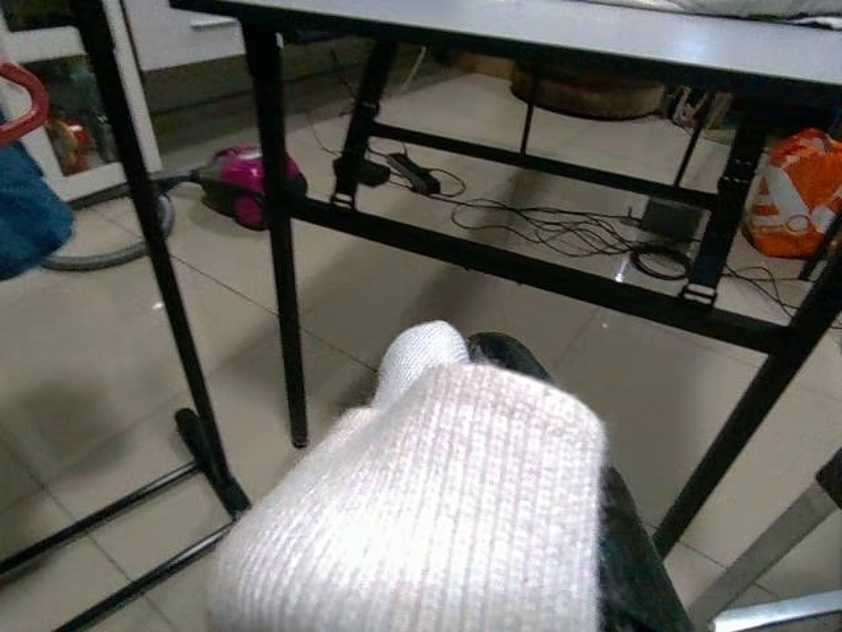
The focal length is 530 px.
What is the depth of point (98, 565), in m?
0.713
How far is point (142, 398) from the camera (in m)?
0.932
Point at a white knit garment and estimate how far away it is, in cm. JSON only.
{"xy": [442, 512], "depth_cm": 5.5}
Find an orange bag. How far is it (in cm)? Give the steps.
Pixel: (799, 196)
Edge pixels: (778, 256), (823, 133)
Span in pixels = sqrt((823 - 778)**2 + (256 - 133)**2) = 131 px
Physical span ~ 32.8 cm
Distance from the camera = focal length * physical span / span in pixels = 530 * 32.8 / 131 = 132.7 cm
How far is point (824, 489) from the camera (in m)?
0.506
